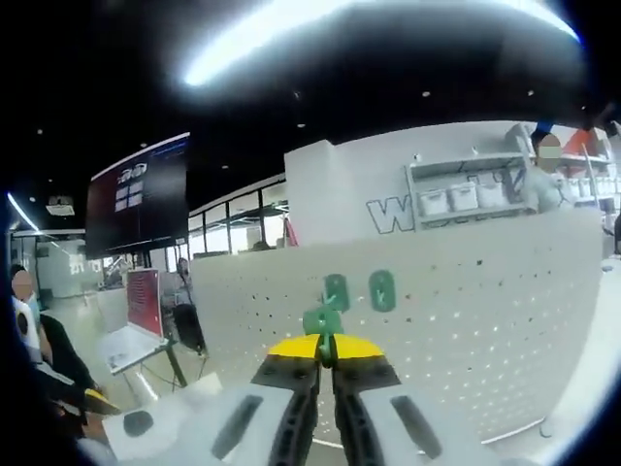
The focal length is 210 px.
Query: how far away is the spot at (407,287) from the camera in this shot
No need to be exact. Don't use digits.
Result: Nineteen centimetres
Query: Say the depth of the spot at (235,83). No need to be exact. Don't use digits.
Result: One hundred forty-nine centimetres
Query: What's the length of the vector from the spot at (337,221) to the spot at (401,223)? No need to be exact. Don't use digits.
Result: Eighty-five centimetres
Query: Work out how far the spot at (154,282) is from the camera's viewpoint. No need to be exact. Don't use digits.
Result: Fifty centimetres
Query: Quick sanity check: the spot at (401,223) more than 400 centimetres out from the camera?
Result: No
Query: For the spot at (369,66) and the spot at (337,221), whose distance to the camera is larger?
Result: The spot at (337,221)
